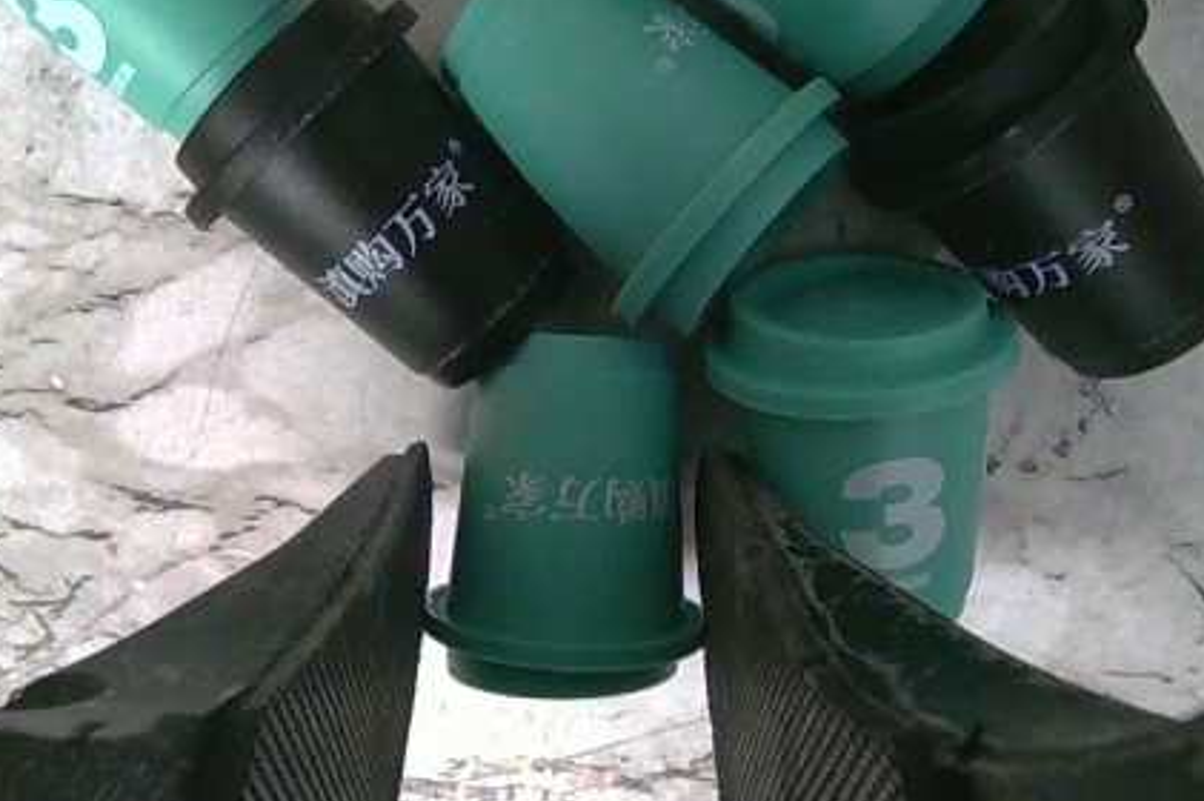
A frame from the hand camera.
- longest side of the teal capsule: 43 millimeters.
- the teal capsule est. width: 28 millimeters.
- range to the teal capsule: 134 millimeters.
